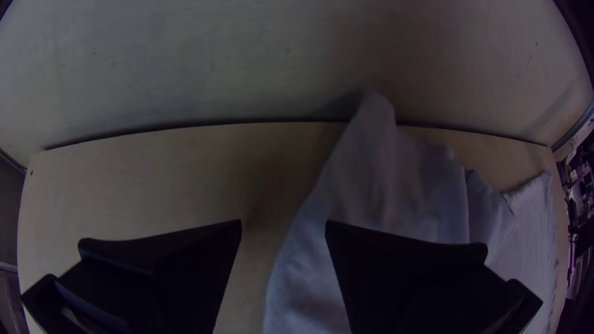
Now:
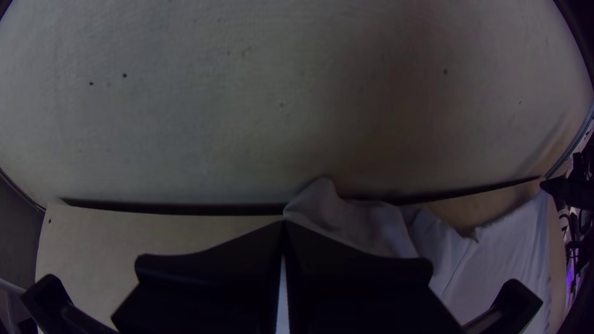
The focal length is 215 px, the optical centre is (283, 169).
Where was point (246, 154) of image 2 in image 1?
[255, 30]
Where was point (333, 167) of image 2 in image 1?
[357, 58]
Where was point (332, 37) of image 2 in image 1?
out of view
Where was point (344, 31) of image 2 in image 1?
out of view
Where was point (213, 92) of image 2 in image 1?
out of view
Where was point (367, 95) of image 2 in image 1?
out of view
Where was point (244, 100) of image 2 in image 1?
out of view
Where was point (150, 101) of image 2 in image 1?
out of view
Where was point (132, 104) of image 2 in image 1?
out of view
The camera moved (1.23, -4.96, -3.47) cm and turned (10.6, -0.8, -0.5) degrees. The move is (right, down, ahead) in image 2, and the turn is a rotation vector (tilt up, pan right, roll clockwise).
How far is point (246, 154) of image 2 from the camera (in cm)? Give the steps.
Match in image 1: (255, 30)
Lens distortion: too large to triangulate
Depth ≈ 15.2 cm
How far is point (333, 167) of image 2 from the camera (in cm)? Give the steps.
Match in image 1: (357, 58)
Lens distortion: too large to triangulate
Depth ≈ 17.2 cm
